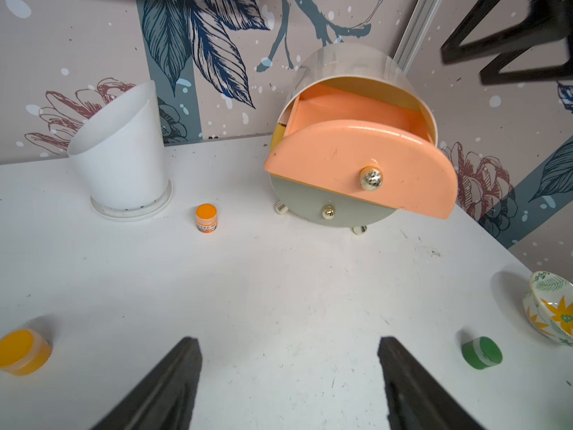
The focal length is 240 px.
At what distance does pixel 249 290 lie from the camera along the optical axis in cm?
35.8

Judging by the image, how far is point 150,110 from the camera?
0.989 feet

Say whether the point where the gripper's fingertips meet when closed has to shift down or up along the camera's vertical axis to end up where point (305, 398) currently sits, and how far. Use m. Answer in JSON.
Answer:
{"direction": "down", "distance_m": 0.154}

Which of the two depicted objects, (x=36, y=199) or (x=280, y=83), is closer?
(x=36, y=199)

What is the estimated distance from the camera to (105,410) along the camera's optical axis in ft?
0.824

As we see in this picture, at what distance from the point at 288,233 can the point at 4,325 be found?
36.7cm

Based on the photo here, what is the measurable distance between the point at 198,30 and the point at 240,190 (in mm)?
300

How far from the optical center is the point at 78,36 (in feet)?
1.282

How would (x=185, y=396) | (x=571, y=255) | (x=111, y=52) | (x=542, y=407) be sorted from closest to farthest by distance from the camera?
(x=185, y=396)
(x=542, y=407)
(x=111, y=52)
(x=571, y=255)

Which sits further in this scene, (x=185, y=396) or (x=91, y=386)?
(x=91, y=386)

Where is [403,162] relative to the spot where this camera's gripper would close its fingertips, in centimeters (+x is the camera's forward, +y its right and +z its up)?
(13.1, 11.0, 9.6)

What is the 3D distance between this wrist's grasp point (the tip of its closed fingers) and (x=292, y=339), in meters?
0.255

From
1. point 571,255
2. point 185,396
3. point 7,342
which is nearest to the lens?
point 185,396

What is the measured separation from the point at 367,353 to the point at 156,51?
0.599m

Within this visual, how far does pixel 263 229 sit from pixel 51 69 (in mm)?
430

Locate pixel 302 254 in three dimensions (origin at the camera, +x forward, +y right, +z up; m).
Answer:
(0.415, 0.027, -0.063)

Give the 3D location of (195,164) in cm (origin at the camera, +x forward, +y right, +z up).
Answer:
(50.3, -18.7, 9.8)

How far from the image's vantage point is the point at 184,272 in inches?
14.01

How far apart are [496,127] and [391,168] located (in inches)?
20.56

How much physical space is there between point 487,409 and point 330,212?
1.057 feet

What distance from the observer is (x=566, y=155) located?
465 millimetres

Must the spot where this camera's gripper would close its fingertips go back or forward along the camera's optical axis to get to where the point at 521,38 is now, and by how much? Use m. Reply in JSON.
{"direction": "forward", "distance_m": 0.049}

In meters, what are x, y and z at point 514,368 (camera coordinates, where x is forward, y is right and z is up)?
(0.359, 0.342, -0.215)

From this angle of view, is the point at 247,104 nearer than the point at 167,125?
No

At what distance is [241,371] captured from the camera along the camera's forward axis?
29.3 cm

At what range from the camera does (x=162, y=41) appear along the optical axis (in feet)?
1.467

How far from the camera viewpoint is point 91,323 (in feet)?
0.968
